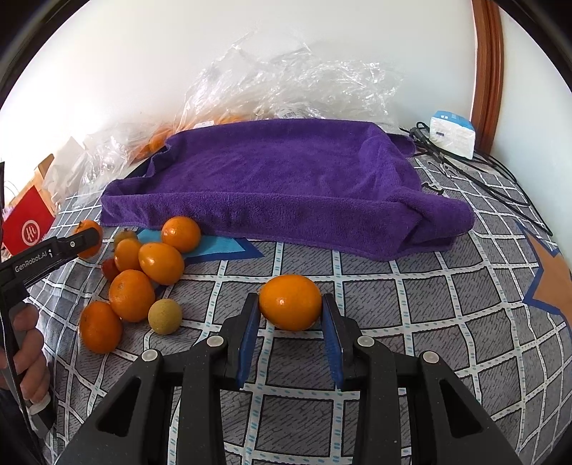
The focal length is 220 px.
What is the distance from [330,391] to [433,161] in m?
0.31

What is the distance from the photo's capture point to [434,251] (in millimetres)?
150

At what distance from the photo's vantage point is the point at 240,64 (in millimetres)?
308

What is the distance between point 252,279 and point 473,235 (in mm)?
191

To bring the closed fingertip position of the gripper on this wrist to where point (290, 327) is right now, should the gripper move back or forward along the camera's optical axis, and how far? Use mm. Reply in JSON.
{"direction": "back", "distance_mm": 25}

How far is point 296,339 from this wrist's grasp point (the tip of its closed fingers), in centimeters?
2.2

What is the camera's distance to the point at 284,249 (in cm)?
16.9

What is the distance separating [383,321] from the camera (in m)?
0.12

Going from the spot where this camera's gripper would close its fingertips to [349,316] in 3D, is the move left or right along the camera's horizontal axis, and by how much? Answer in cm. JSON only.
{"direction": "right", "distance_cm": 3.5}

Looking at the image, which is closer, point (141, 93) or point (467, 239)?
point (467, 239)

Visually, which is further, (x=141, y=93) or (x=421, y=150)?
(x=141, y=93)

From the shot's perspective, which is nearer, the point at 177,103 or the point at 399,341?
the point at 399,341

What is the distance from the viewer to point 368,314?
4.94 inches

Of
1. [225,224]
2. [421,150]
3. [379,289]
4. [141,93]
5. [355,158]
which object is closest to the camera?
[379,289]

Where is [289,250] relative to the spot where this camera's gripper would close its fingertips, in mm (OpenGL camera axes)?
(-2, 31, -39)

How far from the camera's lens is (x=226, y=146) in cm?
32.0

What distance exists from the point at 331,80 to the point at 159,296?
40.7 centimetres

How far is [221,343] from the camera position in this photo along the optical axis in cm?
7.4

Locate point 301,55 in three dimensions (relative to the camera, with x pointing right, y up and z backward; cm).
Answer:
(2.2, 36.9, -31.8)

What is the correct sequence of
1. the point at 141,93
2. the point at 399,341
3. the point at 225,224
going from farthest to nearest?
the point at 141,93, the point at 225,224, the point at 399,341

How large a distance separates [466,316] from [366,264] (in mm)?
85

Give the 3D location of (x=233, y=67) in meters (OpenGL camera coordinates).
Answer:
(-0.109, 0.336, -0.312)

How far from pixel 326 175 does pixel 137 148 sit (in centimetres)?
34.8

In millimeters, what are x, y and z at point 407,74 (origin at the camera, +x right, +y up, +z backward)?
(254, 367, -321)

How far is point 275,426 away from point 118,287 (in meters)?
0.14

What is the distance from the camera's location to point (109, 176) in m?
0.30

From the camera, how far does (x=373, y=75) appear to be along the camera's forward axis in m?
0.26
